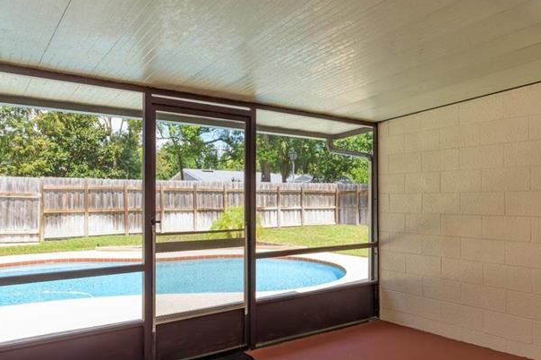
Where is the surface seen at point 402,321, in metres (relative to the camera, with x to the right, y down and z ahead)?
(1.54, 1.65, 4.55)

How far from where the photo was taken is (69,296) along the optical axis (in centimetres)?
354

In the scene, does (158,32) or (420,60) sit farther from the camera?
(420,60)

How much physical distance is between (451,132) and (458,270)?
143 centimetres

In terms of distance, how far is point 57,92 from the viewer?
3.36m

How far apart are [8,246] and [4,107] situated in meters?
1.15

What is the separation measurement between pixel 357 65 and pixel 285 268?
237 centimetres

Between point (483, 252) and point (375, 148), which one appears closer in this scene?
point (483, 252)

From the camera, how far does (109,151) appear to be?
12.4ft

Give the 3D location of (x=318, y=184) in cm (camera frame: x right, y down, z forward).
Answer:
(60, 7, 500)

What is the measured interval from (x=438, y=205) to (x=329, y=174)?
4.50 ft

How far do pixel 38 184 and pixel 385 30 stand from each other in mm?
2965

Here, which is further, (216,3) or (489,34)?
(489,34)

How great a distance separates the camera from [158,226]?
11.3ft

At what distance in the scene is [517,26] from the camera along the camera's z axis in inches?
96.9

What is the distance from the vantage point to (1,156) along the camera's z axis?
333cm

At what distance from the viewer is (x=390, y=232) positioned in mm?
4771

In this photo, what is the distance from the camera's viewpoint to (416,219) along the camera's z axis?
4505 millimetres

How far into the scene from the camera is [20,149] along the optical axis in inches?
135

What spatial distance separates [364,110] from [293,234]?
1.56 meters

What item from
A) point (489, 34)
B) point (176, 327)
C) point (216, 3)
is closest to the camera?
point (216, 3)

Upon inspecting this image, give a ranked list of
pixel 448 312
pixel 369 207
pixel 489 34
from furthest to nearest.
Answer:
pixel 369 207
pixel 448 312
pixel 489 34

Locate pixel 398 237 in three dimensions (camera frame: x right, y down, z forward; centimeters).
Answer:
(150, 69, 468)
